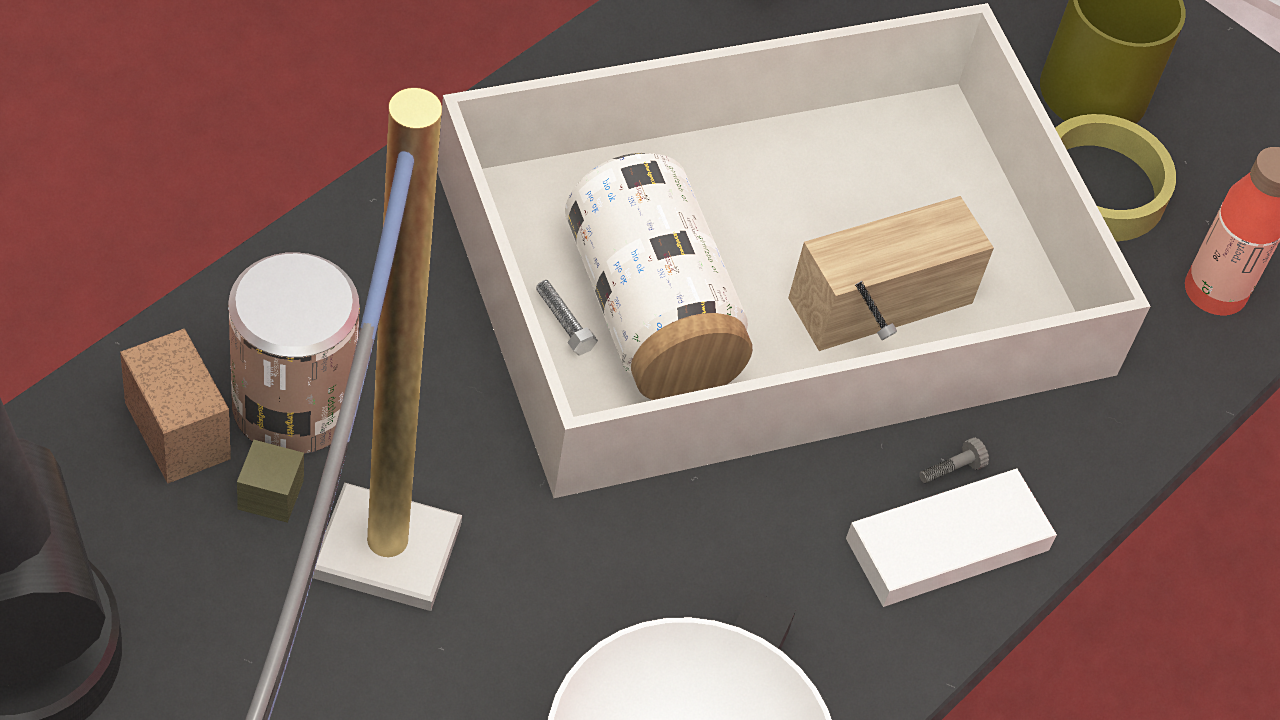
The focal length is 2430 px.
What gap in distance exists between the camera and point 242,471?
1408mm

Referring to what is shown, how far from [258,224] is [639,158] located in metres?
1.26

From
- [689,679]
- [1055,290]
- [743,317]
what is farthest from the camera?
[1055,290]

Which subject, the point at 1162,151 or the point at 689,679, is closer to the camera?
the point at 689,679

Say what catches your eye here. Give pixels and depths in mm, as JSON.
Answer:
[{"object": "bolt", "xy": [874, 309], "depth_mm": 1492}]

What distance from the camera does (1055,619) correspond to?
2521 mm

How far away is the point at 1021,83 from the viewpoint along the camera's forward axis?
1.60 meters

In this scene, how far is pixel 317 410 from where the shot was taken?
141.7 cm

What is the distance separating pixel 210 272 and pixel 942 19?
511 mm

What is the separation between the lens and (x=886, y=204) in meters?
1.62

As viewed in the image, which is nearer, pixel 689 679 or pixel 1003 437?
pixel 689 679

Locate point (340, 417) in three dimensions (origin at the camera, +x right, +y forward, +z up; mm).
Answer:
(-141, 1141, -27)

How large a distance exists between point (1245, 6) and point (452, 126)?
70.33 inches

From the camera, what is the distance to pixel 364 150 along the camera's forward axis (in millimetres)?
2773

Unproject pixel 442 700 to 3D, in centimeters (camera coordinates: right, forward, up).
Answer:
(-11.2, 137.2, -19.2)

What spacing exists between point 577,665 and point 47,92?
164.1 centimetres

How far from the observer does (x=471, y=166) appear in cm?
150.1

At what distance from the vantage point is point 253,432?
1442mm
